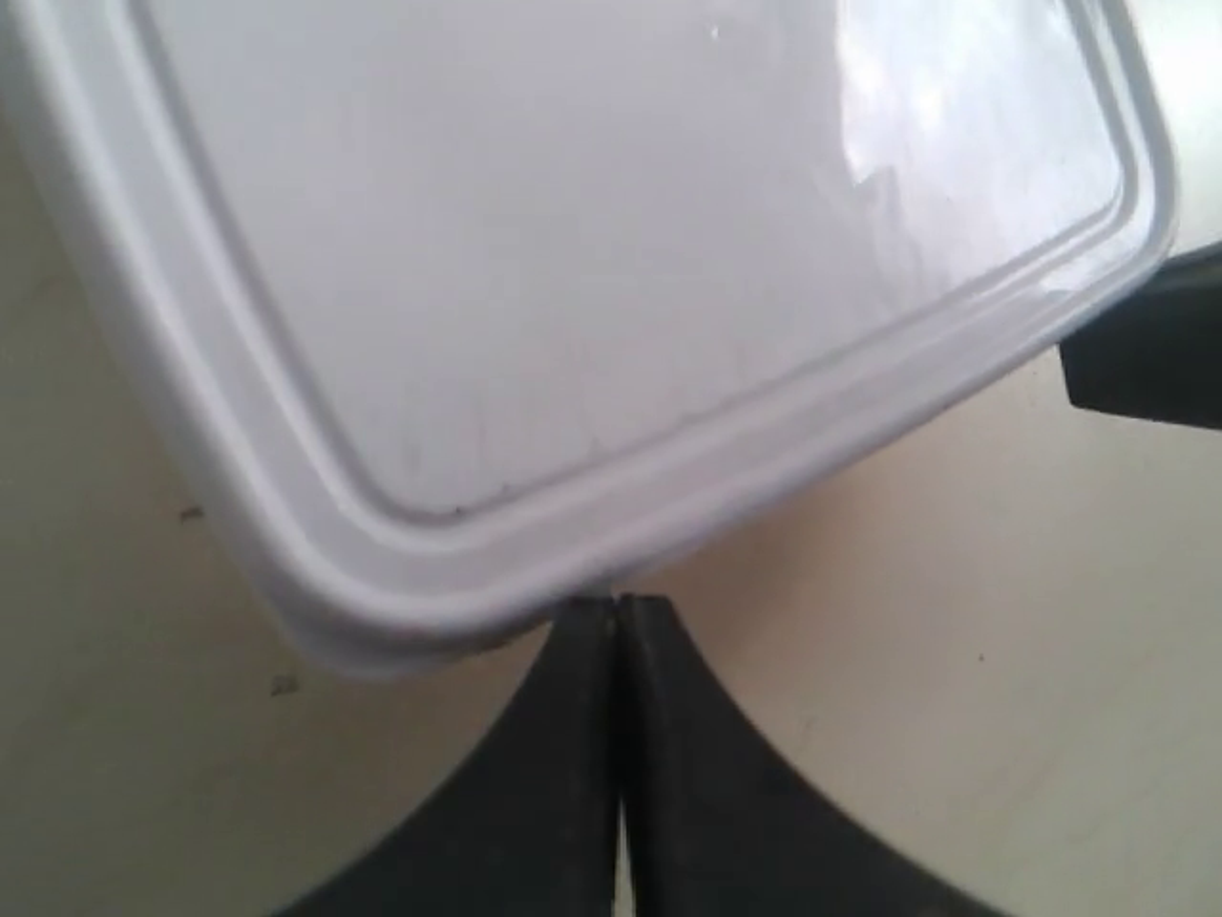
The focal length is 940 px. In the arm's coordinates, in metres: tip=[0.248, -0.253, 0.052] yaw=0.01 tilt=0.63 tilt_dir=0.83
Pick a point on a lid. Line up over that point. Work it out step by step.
Lid: pixel (631, 249)
Spot straight below the gripper: (460, 610)
Offset right in the picture ≈ 0.013 m
Offset up in the picture ≈ 0.061 m
Picture right, in the arm's axes = (cos(yaw), sin(yaw)) = (cos(0.01), sin(0.01)) = (1.000, 0.010)
Picture up, in the arm's axes = (-sin(yaw), cos(yaw)) = (-0.010, 1.000)
Move = offset right × picture right + offset up × picture up = 0.013 × (1.000, 0.010) + 0.061 × (-0.010, 1.000) = (0.012, 0.061) m
Target = tip + move = (0.248, -0.253) + (0.012, 0.061) = (0.260, -0.192) m
Distance to move = √(0.012² + 0.061²) = 0.062 m
Lined up already (within 0.02 m)? 0.062 ≥ 0.02, so no
